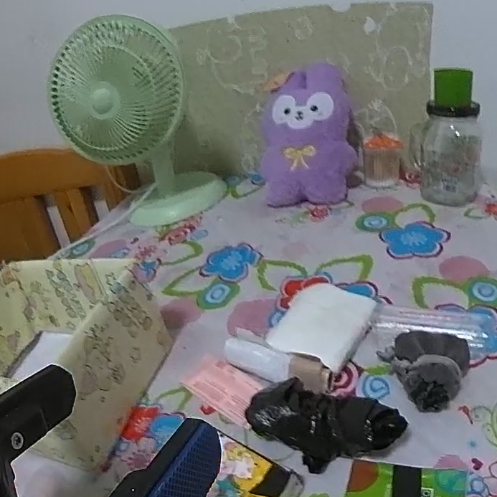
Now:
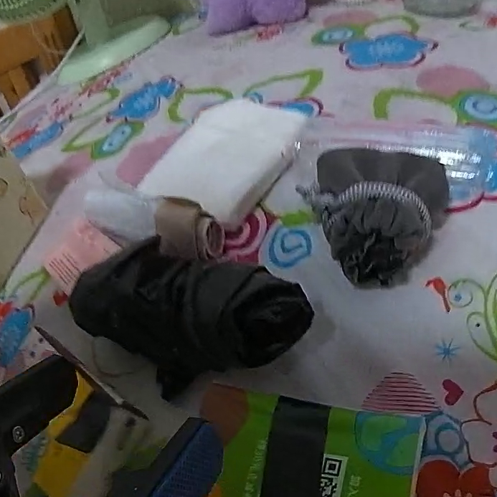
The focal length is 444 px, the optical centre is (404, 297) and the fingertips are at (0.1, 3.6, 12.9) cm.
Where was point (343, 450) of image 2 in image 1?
[430, 485]
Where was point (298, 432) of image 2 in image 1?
[406, 480]
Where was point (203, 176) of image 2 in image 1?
[316, 340]
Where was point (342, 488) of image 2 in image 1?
out of view
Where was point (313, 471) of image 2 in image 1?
[416, 496]
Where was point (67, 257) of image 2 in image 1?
[211, 382]
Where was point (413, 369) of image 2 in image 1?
[456, 452]
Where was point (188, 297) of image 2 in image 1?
[331, 416]
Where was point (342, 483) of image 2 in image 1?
out of view
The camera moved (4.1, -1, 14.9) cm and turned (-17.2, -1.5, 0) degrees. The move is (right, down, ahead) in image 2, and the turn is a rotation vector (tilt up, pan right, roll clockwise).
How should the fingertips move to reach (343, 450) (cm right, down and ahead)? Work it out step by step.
Match in image 1: (430, 485)
Lens distortion: too large to triangulate
Depth by eye ≈ 12.3 cm
Right of the camera ≈ -1.8 cm
Down from the camera ≈ 4.5 cm
From the fingertips = (right, down, depth) − fingertips = (-1.8, 4.5, 12.3) − (0.1, 3.6, 12.9) = (-1.9, 0.9, -0.6) cm
Between the fingers? yes
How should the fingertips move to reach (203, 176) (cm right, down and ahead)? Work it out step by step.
Match in image 1: (316, 340)
Lens distortion: too large to triangulate
Depth by eye ≈ 20.5 cm
Right of the camera ≈ -10.3 cm
Down from the camera ≈ -6.2 cm
From the fingertips = (right, down, depth) − fingertips = (-10.3, -6.2, 20.5) − (0.1, 3.6, 12.9) = (-10.4, -9.8, 7.6) cm
Between the fingers? no
